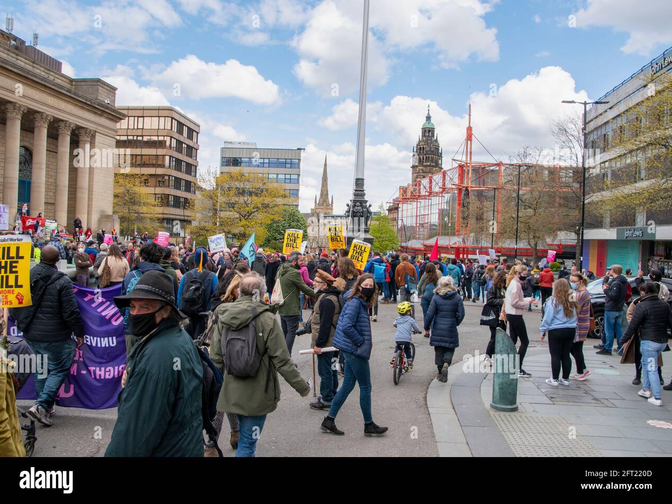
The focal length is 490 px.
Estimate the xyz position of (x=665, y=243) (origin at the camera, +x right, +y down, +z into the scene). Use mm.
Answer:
(22060, -546, 32574)

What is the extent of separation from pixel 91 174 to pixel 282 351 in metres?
44.9

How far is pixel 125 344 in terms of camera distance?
6.26m

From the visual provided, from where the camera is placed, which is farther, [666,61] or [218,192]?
[218,192]

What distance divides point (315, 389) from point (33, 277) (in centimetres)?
406

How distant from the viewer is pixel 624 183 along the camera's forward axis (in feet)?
75.7

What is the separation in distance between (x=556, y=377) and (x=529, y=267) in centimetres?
1968

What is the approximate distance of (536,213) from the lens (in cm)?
4342

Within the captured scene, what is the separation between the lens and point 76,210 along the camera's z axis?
41895mm

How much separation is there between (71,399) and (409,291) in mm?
12916

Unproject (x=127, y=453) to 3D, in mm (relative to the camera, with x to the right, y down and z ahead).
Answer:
(-1116, 1078, 2599)

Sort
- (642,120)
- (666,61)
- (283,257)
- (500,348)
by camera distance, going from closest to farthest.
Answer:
(500,348)
(283,257)
(642,120)
(666,61)

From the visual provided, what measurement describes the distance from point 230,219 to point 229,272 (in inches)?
1732

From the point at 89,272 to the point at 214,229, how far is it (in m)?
39.8

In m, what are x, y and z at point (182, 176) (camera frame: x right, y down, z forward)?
(-23.22, -11.41, 73.36)

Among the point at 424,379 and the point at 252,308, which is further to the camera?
the point at 424,379

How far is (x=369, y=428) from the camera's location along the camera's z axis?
18.6ft

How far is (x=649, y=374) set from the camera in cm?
723

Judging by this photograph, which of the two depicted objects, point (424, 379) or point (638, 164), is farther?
point (638, 164)

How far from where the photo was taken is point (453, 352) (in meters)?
8.28

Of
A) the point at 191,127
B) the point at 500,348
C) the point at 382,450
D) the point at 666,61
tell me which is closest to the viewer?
the point at 382,450

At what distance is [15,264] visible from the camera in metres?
5.70

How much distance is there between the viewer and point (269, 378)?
415cm
